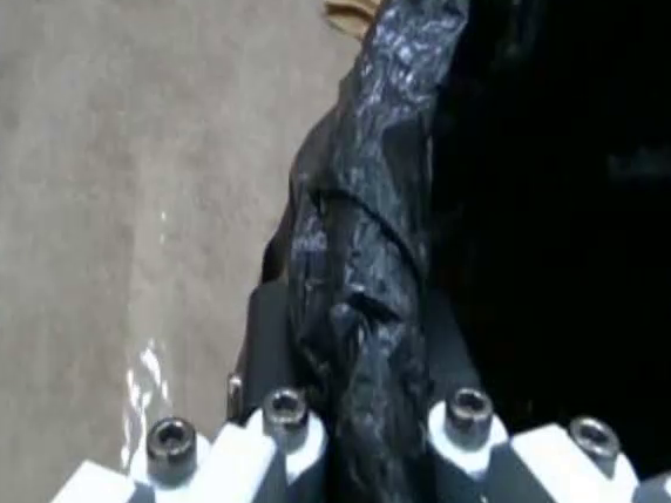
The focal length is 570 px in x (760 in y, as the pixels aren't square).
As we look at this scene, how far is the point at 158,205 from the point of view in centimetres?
62.8

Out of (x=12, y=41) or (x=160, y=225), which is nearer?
(x=160, y=225)

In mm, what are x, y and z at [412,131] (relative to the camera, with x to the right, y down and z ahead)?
(15, -18, 118)

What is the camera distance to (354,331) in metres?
0.10

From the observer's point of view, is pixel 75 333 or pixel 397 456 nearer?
pixel 397 456

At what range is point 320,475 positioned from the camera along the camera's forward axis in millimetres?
93

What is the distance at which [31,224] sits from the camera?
553mm

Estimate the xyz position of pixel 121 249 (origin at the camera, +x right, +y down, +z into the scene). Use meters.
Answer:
(-0.220, -0.002, 0.579)

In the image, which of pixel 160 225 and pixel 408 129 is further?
pixel 160 225

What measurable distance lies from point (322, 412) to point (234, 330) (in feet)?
1.60

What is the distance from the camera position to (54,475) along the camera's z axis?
0.44m

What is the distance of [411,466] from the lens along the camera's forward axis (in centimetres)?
9.3

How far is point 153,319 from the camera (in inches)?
21.62

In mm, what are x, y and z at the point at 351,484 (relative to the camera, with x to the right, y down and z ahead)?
(3, 28, 93)

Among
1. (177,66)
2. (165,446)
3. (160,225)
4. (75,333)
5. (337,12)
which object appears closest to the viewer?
(165,446)

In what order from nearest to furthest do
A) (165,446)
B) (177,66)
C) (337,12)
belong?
(165,446) < (177,66) < (337,12)

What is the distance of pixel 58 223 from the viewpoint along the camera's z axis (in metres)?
0.57

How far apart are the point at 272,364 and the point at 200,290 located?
50.0cm

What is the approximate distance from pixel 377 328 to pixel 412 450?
0.65 inches

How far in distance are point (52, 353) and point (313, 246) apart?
461mm

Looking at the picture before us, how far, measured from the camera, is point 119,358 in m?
0.52

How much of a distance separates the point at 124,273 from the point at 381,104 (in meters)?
0.50

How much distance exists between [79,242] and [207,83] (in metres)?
0.28
